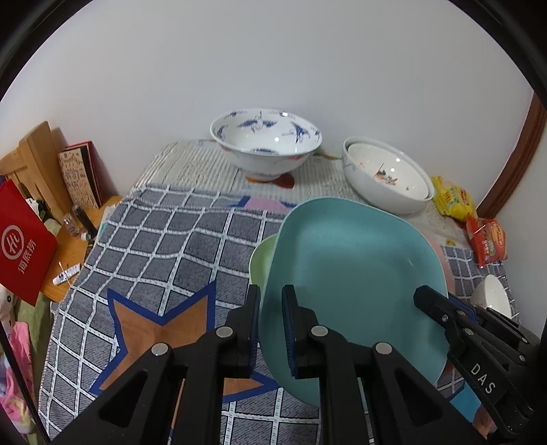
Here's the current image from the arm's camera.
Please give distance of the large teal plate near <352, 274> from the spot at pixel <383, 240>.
4.3 centimetres.
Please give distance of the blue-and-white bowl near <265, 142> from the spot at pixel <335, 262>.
30.8 centimetres.
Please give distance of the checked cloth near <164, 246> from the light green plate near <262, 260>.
12.1 centimetres.
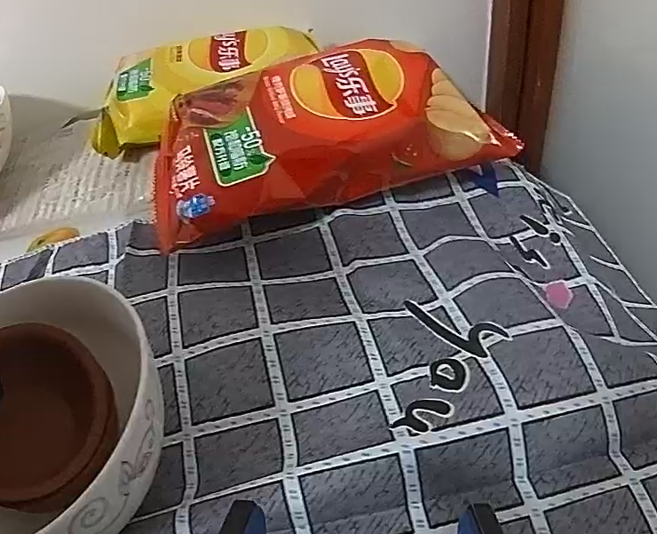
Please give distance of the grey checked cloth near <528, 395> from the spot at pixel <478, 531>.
11.2 centimetres.
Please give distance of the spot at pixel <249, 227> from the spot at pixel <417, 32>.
30.7 centimetres.
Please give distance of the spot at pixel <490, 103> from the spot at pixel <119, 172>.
37.0 centimetres.
